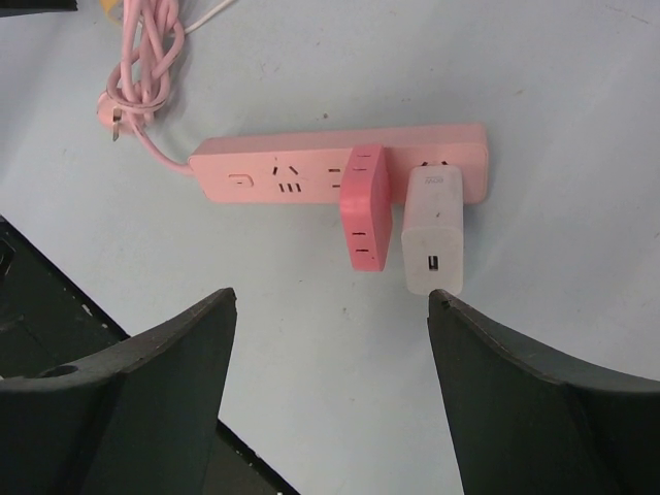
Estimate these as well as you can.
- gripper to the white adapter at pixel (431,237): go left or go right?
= right
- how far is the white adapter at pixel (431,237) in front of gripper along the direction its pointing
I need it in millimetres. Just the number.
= 55
